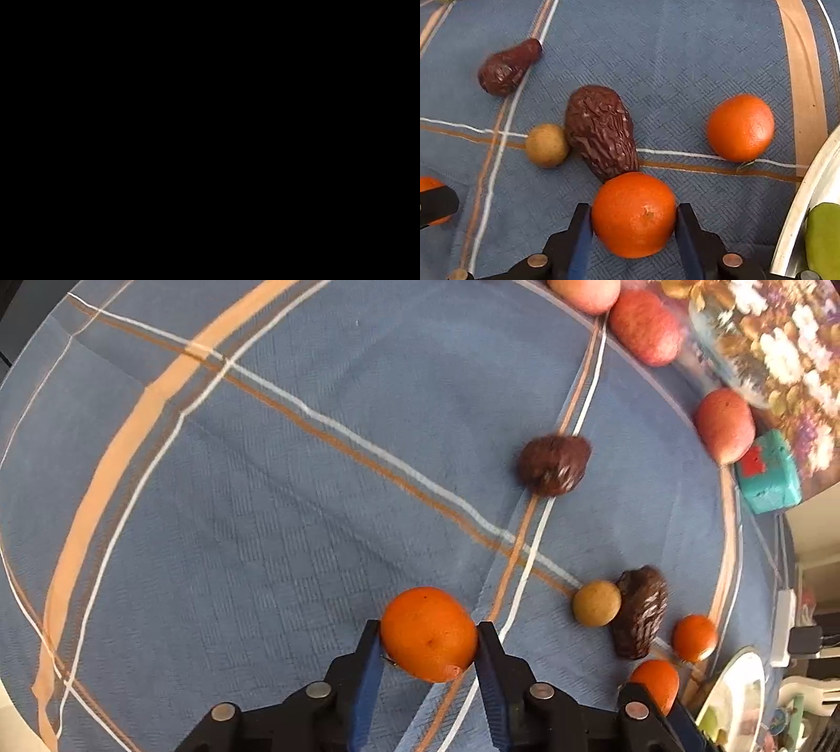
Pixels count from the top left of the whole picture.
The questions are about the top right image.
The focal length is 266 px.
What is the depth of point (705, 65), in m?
0.162
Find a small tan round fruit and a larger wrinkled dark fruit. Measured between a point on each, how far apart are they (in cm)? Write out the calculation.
Small tan round fruit: pixel (547, 145), depth ≈ 14.3 cm
Larger wrinkled dark fruit: pixel (602, 131), depth ≈ 13.2 cm
Difference across the image ≈ 3.3 cm
Depth difference = 14.3 - 13.2 = 1.1 cm
Straight-line distance = √(difference across the image² + depth difference²) = √(3.3² + 1.1²) = 3.5 cm
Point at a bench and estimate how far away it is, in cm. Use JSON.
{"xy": [676, 27], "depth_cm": 17.7}
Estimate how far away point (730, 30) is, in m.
0.167
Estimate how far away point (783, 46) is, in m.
0.155
